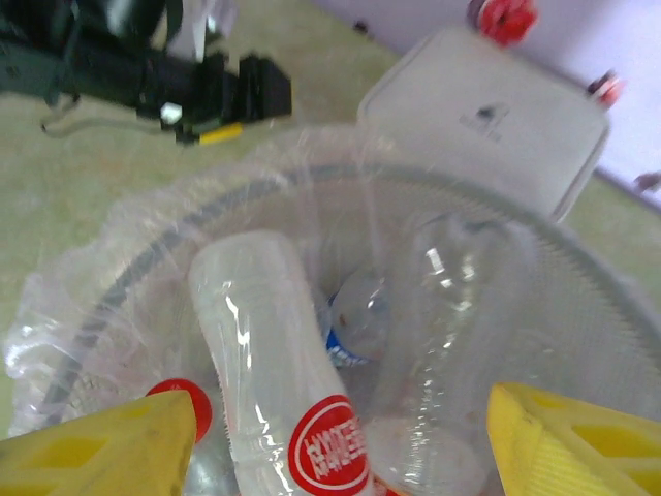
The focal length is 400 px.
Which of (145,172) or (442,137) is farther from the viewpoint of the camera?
(145,172)

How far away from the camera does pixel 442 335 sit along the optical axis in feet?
0.59

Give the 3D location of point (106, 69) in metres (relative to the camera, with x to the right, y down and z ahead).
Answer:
(-0.161, -0.127, 0.282)

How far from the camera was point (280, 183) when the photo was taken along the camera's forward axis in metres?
0.19

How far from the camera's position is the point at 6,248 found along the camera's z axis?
45.3 centimetres

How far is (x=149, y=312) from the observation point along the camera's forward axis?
0.579ft

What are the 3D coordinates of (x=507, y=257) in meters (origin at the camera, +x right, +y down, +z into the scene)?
(0.077, 0.004, 0.176)

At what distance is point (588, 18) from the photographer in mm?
454

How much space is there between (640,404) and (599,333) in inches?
1.30

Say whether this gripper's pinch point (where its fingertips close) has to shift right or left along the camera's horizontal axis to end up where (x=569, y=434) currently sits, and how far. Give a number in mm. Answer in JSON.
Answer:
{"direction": "right", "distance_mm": 37}

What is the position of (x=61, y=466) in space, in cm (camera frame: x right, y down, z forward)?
(-4.4, 3.5, 6.4)

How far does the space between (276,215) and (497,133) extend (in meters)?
0.36

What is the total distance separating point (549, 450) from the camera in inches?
2.64

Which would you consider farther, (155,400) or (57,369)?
(57,369)

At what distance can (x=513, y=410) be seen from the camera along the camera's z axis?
8.0 centimetres

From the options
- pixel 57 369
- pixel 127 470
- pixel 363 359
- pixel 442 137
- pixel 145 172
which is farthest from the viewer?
pixel 145 172

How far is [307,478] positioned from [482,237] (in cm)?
11.7

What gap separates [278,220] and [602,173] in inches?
21.89

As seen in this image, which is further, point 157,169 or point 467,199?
point 157,169

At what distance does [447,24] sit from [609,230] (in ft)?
1.18

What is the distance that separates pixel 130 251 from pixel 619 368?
22.5 cm

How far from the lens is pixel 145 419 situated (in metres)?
0.08

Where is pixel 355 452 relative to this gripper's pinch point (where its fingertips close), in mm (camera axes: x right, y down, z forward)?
(7, 44, 67)

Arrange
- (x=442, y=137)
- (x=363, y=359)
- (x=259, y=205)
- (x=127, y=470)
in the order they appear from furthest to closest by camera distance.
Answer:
(x=442, y=137) > (x=363, y=359) > (x=259, y=205) > (x=127, y=470)

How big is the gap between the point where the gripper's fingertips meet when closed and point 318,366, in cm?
8.3

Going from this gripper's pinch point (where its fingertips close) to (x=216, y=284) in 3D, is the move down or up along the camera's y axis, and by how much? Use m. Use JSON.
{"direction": "up", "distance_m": 0.020}

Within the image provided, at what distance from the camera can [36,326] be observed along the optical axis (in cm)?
14.7
